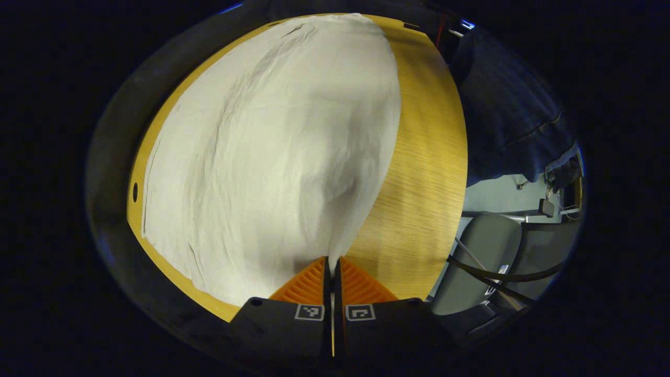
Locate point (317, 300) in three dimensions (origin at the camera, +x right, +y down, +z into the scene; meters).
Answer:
(-0.010, 0.071, 0.077)

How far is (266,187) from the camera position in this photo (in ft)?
0.494

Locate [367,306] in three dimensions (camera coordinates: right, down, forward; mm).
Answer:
(16, 63, 62)

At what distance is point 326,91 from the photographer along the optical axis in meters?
0.154

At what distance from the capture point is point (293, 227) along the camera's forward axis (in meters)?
0.146

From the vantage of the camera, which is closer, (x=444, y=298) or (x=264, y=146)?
(x=264, y=146)

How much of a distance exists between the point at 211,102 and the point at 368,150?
9.49 inches

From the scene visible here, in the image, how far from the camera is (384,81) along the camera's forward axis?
15.1 centimetres

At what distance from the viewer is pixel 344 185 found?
146 mm

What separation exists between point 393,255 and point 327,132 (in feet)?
0.488

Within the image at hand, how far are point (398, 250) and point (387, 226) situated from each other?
0.031m

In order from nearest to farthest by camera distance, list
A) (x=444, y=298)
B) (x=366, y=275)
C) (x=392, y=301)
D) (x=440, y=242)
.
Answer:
(x=392, y=301)
(x=366, y=275)
(x=440, y=242)
(x=444, y=298)

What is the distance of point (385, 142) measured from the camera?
0.482 ft

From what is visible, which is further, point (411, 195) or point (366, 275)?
point (411, 195)

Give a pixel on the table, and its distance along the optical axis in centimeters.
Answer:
[429,173], 14.6 centimeters

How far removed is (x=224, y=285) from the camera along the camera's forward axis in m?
0.148

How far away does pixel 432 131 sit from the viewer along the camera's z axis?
0.484 feet

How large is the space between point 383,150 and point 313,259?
132mm

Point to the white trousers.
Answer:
(272,157)
